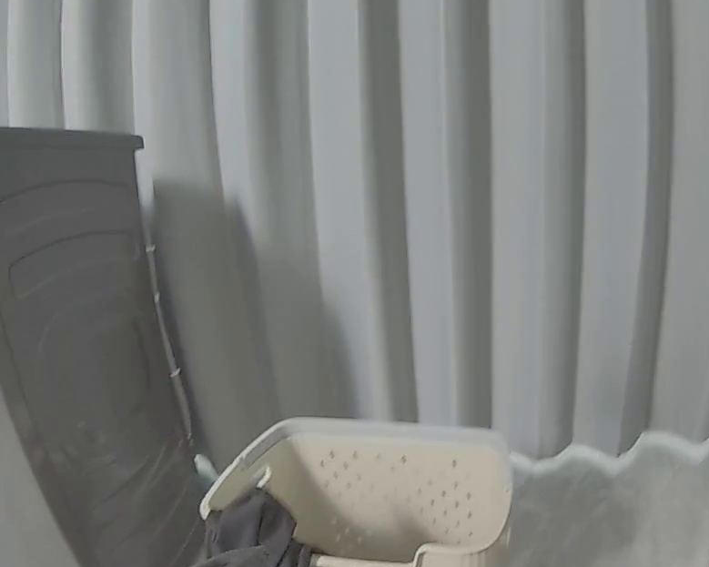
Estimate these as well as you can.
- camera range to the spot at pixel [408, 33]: 92.2 cm
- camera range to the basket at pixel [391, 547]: 77.2 cm
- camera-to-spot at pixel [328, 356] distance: 117.7 cm
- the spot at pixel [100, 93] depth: 105.4 cm
